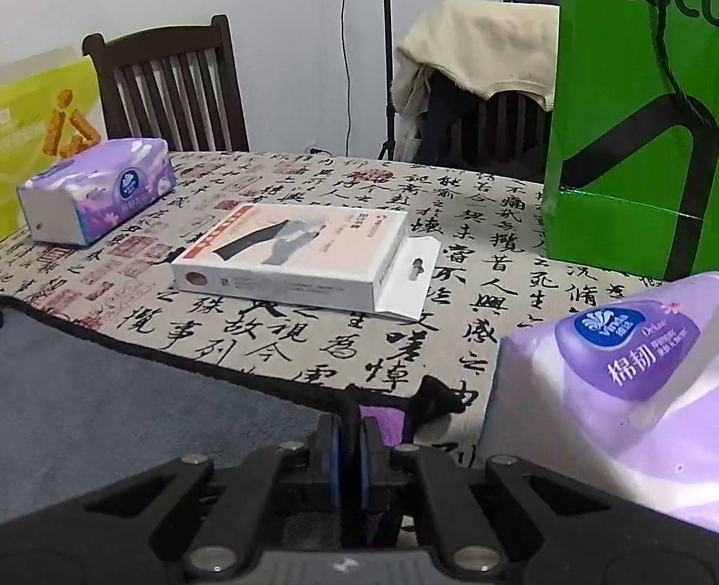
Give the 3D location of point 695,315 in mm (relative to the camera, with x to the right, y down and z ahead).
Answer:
(108, 6, 114)

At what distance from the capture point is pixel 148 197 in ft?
1.300

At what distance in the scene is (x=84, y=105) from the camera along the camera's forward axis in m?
0.449

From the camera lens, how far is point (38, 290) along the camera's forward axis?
28.3 cm

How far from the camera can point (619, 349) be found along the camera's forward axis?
0.367 ft

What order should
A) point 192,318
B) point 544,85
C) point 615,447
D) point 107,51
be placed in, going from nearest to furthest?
point 615,447
point 192,318
point 107,51
point 544,85

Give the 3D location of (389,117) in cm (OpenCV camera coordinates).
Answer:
(10.6, -61.7, 149.7)

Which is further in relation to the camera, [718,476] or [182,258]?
[182,258]

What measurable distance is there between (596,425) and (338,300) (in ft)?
0.531

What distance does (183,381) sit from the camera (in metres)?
0.191

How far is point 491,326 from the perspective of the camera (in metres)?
0.230

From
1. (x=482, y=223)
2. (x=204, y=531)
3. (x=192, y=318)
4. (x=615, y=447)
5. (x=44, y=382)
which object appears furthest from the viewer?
(x=482, y=223)

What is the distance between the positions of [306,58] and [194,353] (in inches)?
52.58

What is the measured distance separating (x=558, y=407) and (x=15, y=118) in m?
0.544

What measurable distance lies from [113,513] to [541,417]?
10.7 cm

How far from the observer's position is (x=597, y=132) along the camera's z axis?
244 mm

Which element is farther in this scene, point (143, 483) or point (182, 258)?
point (182, 258)

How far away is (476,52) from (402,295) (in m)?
0.946

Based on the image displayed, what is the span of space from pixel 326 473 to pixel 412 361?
124 mm

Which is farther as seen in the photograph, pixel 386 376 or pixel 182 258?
pixel 182 258

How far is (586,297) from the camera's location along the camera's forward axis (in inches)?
9.90

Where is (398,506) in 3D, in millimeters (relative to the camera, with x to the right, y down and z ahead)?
(9, 46, 89)

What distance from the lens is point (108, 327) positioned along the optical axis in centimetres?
24.0
